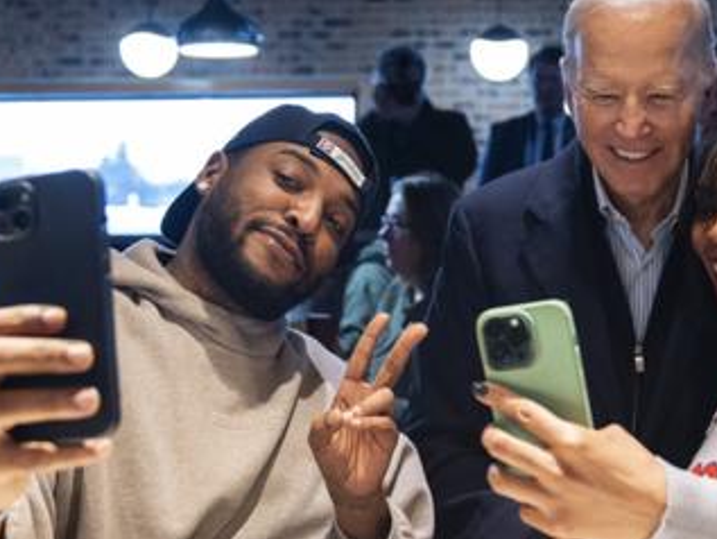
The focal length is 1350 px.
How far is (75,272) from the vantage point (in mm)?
1050

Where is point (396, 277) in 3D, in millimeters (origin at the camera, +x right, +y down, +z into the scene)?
(134, 27, 4651)

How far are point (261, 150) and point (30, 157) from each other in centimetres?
898

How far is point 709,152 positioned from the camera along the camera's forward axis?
5.16ft

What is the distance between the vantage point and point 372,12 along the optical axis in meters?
9.78

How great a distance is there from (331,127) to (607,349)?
511 millimetres

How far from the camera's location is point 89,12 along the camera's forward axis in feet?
32.7

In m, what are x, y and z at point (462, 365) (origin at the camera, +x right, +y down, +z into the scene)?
(0.15, 0.14, 1.94)

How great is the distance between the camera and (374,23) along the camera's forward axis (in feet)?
32.1

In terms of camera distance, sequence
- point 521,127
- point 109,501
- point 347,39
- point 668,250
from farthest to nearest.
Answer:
point 347,39, point 521,127, point 668,250, point 109,501

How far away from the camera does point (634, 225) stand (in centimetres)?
193

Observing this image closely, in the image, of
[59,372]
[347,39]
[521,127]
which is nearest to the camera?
[59,372]

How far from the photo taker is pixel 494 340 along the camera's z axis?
1088mm

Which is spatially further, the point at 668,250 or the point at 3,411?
the point at 668,250

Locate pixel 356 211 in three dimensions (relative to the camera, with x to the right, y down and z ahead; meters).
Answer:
(0.00, -0.07, 1.69)

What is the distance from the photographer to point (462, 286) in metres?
2.02

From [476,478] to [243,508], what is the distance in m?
0.36

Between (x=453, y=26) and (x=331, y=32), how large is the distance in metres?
0.89

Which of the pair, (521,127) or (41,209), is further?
(521,127)

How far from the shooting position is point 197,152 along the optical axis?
10.1 meters

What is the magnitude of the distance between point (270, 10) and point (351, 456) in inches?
339

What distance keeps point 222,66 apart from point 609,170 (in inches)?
327
